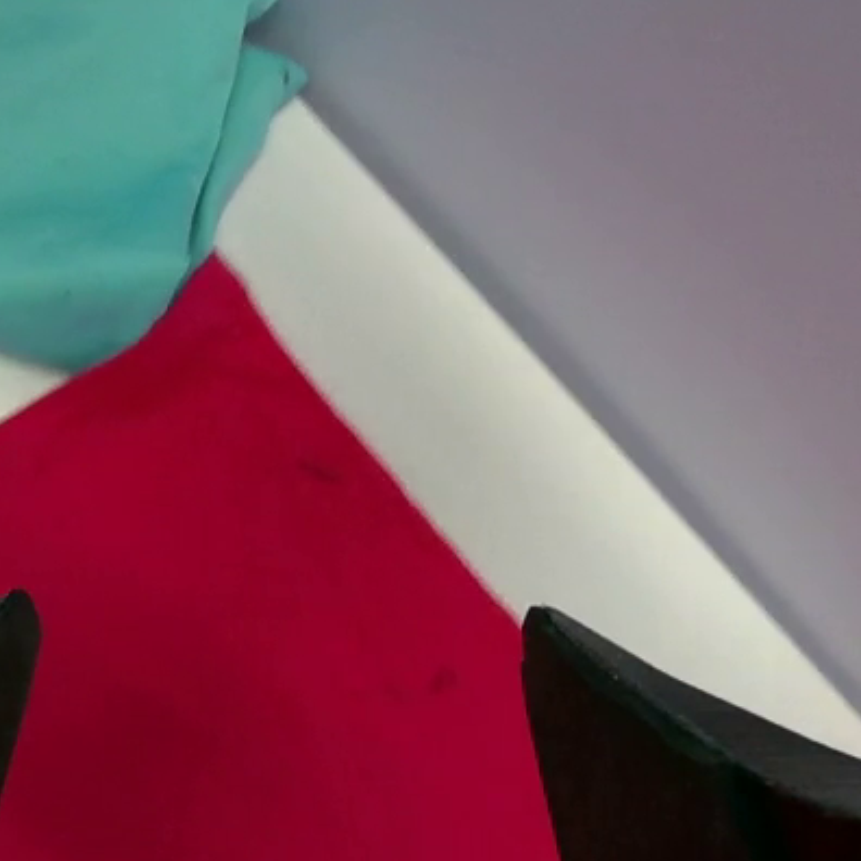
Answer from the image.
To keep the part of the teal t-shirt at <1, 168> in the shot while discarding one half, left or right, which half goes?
Right
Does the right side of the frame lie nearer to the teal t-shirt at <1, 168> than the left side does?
No
